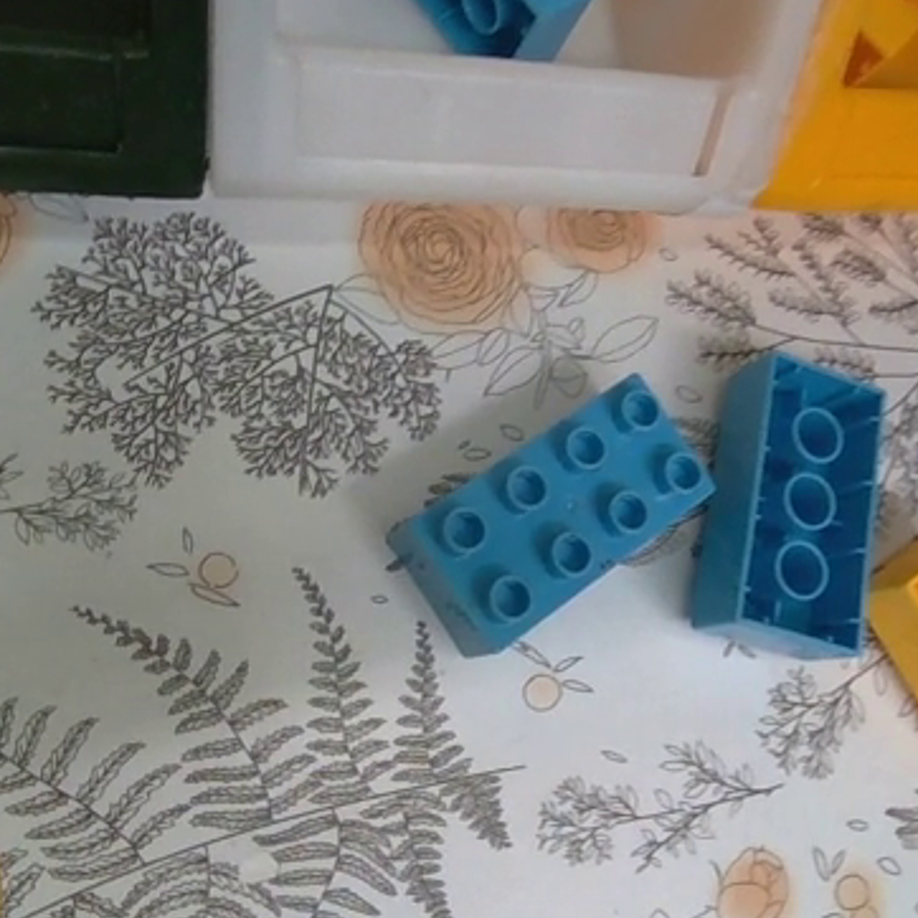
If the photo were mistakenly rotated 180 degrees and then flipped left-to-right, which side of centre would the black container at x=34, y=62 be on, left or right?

Left.

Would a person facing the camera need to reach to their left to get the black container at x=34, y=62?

No.

